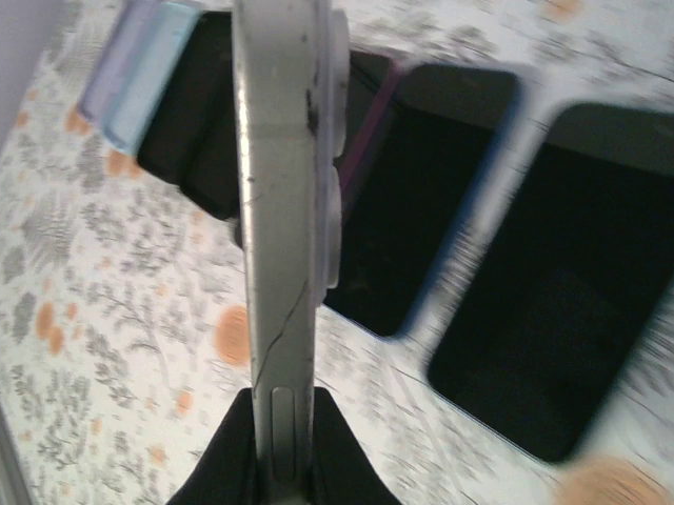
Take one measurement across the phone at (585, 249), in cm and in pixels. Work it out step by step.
Real size ≈ 14.4 cm
Edges: (486, 424), (663, 114)
Size in pixels = √((663 - 486)² + (424 - 114)²) = 357 px
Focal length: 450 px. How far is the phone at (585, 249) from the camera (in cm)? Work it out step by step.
Depth = focal length · real size / size in pixels = 450 · 14.4 / 357 = 18.2 cm
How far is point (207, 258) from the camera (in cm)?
34.3
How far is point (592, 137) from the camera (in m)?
0.190
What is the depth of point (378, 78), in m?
0.266
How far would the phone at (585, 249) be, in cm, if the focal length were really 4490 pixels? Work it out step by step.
Depth = focal length · real size / size in pixels = 4490 · 14.4 / 357 = 181.1 cm
